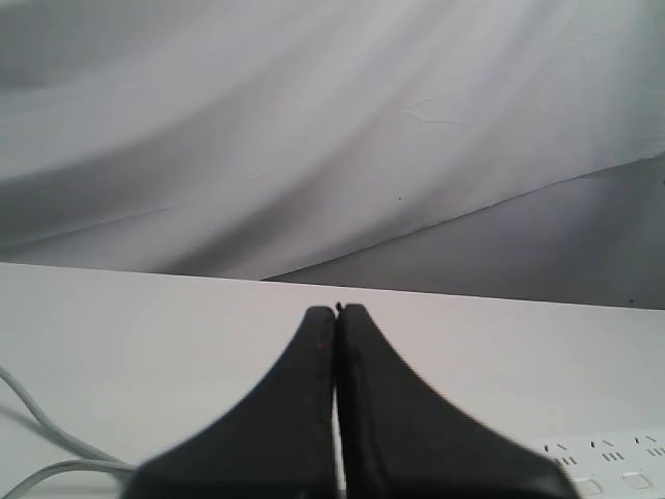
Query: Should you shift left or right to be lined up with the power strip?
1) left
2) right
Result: 2
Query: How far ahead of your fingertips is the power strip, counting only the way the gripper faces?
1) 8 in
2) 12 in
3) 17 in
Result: 1
